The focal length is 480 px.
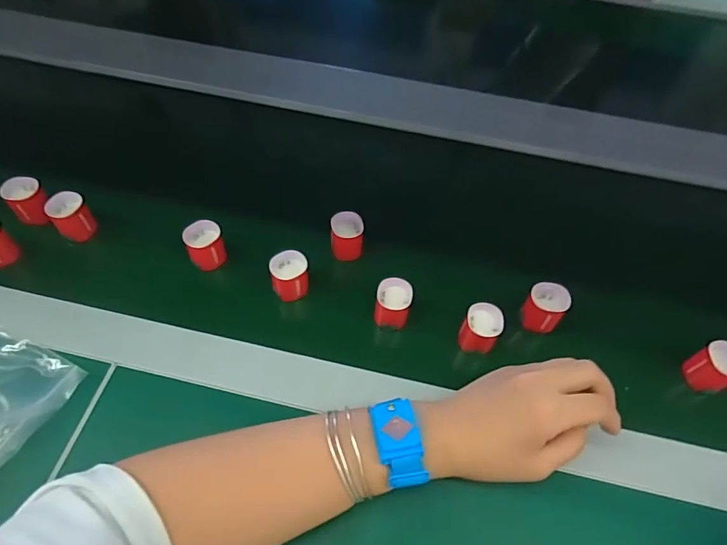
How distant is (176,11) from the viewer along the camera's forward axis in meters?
0.982

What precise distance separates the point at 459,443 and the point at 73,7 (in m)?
1.200

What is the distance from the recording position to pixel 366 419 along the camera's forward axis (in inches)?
11.93

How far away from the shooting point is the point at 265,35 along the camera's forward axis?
3.174ft

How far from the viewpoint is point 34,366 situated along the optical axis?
35.2 cm

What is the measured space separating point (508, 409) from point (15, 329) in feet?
1.207

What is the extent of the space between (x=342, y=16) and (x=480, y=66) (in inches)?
11.74

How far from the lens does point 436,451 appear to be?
0.975ft

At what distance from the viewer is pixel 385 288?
1.292ft

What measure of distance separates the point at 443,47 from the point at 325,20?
9.59 inches

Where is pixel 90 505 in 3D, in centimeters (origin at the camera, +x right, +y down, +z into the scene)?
(-13.6, 11.6, 23.9)

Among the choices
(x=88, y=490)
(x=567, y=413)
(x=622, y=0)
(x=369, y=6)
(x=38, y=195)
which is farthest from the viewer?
(x=369, y=6)

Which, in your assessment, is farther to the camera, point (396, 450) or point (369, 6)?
point (369, 6)

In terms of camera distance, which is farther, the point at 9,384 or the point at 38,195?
the point at 38,195

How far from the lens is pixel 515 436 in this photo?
0.930ft

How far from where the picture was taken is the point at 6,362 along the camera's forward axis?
36.1 centimetres

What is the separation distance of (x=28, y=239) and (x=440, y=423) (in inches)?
17.60

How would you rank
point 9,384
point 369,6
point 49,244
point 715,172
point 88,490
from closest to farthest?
point 88,490, point 9,384, point 49,244, point 715,172, point 369,6

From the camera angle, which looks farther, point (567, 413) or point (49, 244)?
point (49, 244)

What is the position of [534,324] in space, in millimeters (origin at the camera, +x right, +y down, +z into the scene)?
(142, 44, 399)

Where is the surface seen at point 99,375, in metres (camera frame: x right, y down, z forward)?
(-0.196, 0.076, 0.356)

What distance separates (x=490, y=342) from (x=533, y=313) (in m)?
0.045

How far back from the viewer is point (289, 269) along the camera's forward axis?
398mm
